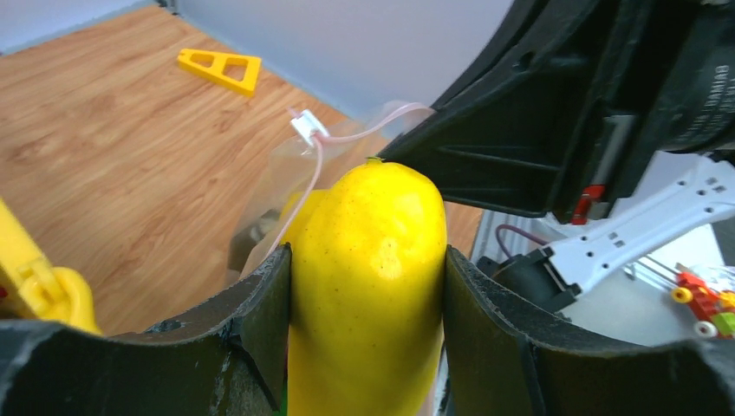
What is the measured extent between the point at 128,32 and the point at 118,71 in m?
0.10

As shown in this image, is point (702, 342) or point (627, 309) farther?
point (627, 309)

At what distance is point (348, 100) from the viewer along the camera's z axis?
29.24 inches

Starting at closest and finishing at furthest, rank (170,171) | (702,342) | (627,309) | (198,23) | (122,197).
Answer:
(702,342), (122,197), (170,171), (627,309), (198,23)

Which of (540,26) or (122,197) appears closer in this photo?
(540,26)

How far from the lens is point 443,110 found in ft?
0.50

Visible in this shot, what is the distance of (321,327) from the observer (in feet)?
0.41

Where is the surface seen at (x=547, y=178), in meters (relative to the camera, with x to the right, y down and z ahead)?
(0.072, -0.014, 0.156)

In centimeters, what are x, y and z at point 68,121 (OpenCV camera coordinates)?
(-39.8, -11.7, 48.3)

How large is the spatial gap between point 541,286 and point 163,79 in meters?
0.61

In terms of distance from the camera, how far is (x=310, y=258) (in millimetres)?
128

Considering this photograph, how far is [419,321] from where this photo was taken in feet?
0.41

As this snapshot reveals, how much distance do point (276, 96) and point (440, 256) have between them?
58.8 centimetres

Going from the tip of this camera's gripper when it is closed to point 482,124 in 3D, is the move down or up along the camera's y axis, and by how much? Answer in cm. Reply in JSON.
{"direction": "up", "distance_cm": 5.2}

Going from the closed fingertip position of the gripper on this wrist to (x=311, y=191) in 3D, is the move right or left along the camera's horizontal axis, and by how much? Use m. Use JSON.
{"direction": "left", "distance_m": 0.025}

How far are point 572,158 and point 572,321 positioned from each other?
0.52 m

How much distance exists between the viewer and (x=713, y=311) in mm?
657

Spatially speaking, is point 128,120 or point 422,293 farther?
point 128,120

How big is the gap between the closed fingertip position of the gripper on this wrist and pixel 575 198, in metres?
0.09

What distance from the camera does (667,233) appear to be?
37.7 centimetres

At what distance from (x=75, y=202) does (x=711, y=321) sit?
985 millimetres

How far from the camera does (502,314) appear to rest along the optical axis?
8.4 cm

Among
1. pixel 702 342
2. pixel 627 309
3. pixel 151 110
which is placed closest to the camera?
pixel 702 342

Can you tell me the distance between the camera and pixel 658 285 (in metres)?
0.70

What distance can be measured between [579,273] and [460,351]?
34.5 centimetres

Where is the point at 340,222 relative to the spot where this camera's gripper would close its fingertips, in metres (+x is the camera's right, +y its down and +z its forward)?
(-0.010, -0.014, -0.022)

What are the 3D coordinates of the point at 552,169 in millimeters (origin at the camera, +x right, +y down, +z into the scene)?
(72, -17, 151)
